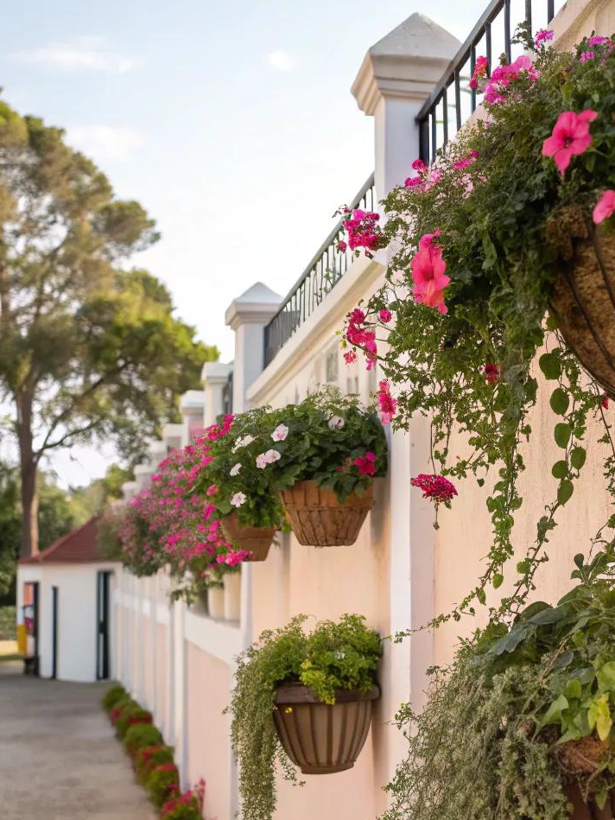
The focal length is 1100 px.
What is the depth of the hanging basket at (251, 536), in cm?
523.6
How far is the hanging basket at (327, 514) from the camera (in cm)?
404.3
